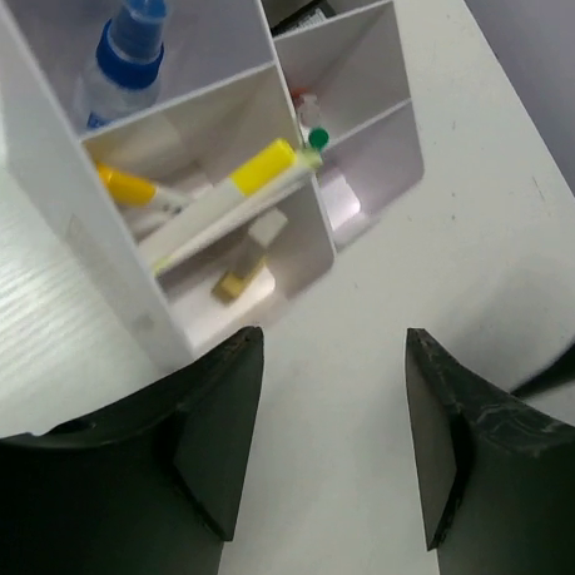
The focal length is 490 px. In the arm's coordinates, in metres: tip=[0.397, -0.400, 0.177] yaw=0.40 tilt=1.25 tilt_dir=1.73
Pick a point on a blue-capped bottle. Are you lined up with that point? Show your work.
Blue-capped bottle: pixel (118, 83)
Going straight down, the gripper lands at: (175, 377)
Gap right in the picture ≈ -0.062 m
Gap up in the picture ≈ 0.103 m
Picture right, in the arm's axes = (cos(yaw), sin(yaw)) = (cos(0.40), sin(0.40)) = (0.921, 0.389)
Picture up, in the arm's axes = (-sin(yaw), cos(yaw)) = (-0.389, 0.921)
Move = gap right * picture right + gap up * picture up = -0.062 * (0.921, 0.389) + 0.103 * (-0.389, 0.921) = (-0.097, 0.071) m
Target = tip + move = (0.397, -0.400) + (-0.097, 0.071) = (0.300, -0.329) m
Length of the move = sqrt((-0.097)^2 + 0.071^2) = 0.120 m
Lined up (within 0.02 m)? 0.120 >= 0.02, so no
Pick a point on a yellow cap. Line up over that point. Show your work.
Yellow cap: pixel (277, 155)
Going straight down, the gripper lands at: (175, 377)
Gap right in the picture ≈ 0.007 m
Gap up in the picture ≈ 0.093 m
Picture right, in the arm's axes = (cos(yaw), sin(yaw)) = (cos(0.40), sin(0.40)) = (0.921, 0.389)
Picture up, in the arm's axes = (-sin(yaw), cos(yaw)) = (-0.389, 0.921)
Move = gap right * picture right + gap up * picture up = 0.007 * (0.921, 0.389) + 0.093 * (-0.389, 0.921) = (-0.030, 0.088) m
Target = tip + move = (0.397, -0.400) + (-0.030, 0.088) = (0.367, -0.312) m
Length of the move = sqrt((-0.030)^2 + 0.088^2) = 0.093 m
Lined up before moving (within 0.02 m)? 0.093 >= 0.02, so no
